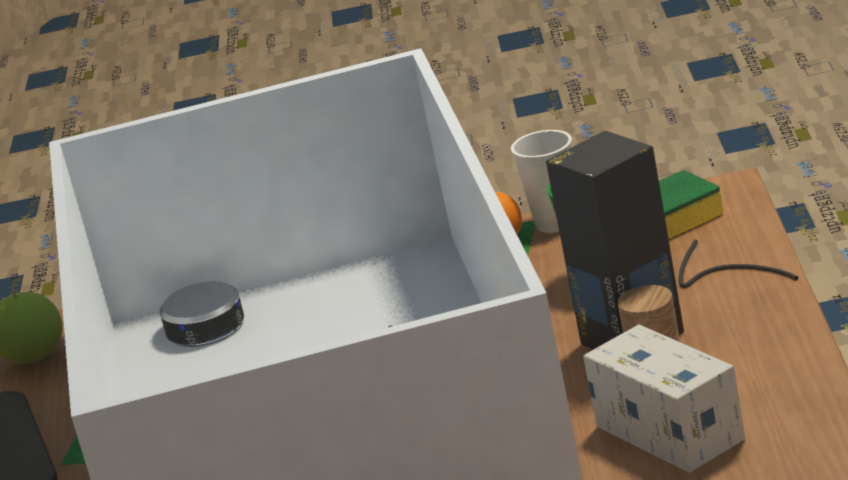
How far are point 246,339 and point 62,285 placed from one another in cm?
34.6

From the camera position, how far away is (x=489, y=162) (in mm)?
4583

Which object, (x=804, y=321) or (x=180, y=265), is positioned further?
(x=180, y=265)

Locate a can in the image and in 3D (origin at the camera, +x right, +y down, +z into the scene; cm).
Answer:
(202,313), at (-22.9, 7.6, 243.0)

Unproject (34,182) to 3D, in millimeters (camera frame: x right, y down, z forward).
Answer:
(-819, -121, 4942)

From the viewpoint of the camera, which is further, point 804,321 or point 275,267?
point 275,267

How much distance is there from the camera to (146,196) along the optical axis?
247.4 centimetres

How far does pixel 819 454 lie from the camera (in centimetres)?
204.2

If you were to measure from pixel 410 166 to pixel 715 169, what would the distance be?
1.93 meters

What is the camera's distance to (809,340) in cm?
221.8

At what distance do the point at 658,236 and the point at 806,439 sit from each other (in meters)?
0.26

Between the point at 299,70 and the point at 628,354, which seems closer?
the point at 628,354

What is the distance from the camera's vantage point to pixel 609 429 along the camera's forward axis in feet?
7.01

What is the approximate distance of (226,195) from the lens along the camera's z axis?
8.166 ft

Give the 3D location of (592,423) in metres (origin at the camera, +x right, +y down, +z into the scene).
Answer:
(0.155, 0.169, 2.162)

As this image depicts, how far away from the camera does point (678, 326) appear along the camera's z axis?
2271mm

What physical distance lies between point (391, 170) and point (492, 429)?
589mm

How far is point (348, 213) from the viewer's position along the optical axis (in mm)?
2522
